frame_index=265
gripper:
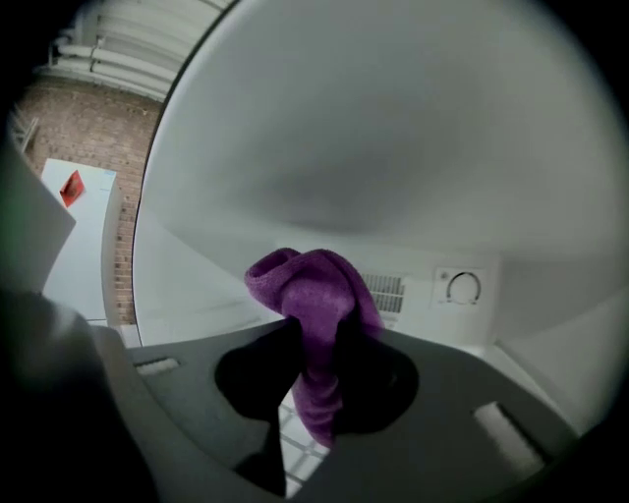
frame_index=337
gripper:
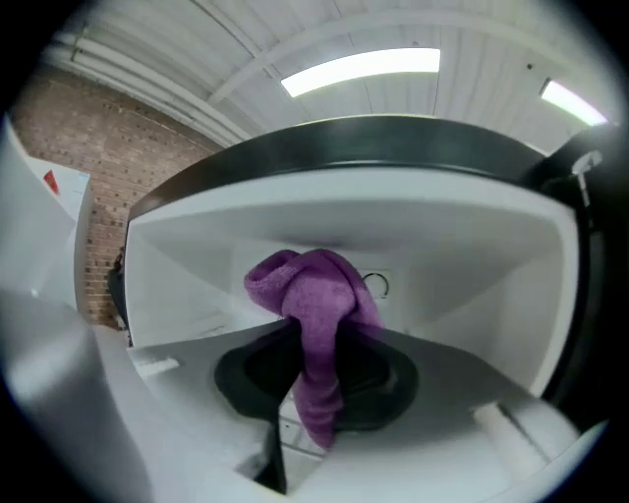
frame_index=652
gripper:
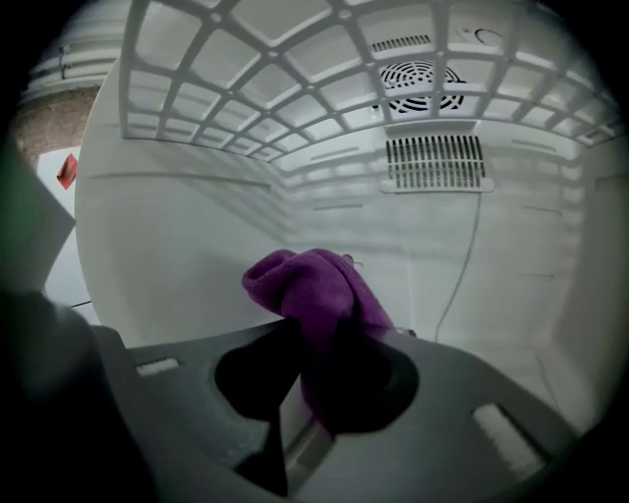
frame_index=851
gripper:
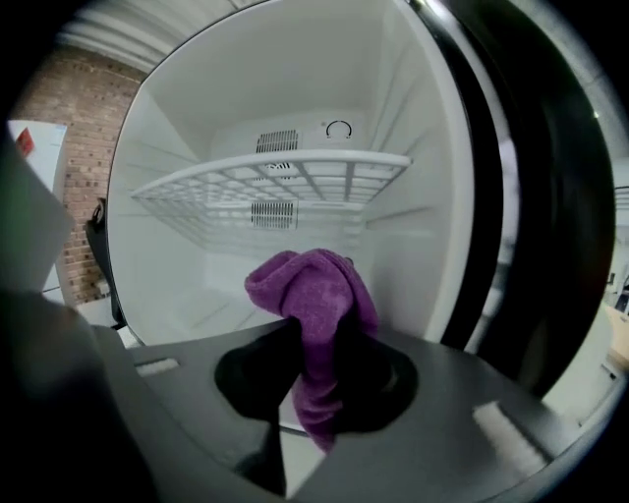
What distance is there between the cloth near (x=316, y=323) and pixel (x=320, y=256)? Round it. 4 cm
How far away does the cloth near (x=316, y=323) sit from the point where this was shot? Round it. 9 cm
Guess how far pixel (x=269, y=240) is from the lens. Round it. 28 cm
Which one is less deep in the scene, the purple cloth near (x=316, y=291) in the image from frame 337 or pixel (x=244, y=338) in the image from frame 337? Pixel (x=244, y=338) in the image from frame 337
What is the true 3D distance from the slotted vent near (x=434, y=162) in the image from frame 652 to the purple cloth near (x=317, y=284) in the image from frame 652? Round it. 14 cm
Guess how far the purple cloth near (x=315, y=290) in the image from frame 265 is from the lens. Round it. 9 cm
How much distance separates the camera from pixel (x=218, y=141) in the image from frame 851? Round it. 26 cm
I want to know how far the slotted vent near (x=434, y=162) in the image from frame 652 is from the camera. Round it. 10 cm
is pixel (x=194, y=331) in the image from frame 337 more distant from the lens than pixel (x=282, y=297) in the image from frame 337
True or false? True
